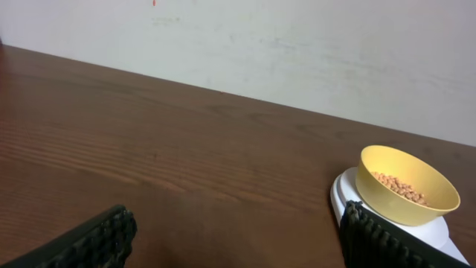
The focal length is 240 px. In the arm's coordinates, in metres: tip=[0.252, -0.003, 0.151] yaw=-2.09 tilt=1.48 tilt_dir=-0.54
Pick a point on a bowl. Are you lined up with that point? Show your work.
Bowl: at (405, 185)
Spot straight below the gripper: below the image
Error right in the image ≈ 0.268 m
Error up in the image ≈ 0.191 m
Image right, in the arm's axes = (cos(yaw), sin(yaw)) = (cos(-2.09), sin(-2.09)) = (-0.496, -0.868)
Image up, in the arm's axes = (-sin(yaw), cos(yaw)) = (0.868, -0.496)
Move = error right × image right + error up × image up = 0.268 × (-0.496, -0.868) + 0.191 × (0.868, -0.496) = (0.033, -0.327) m
New position = tip + move = (0.252, -0.003) + (0.033, -0.327) = (0.285, -0.330) m
Distance to move = √(0.033² + (-0.327)²) = 0.329 m
Lined up (within 0.02 m)? 0.329 ≥ 0.02, so no
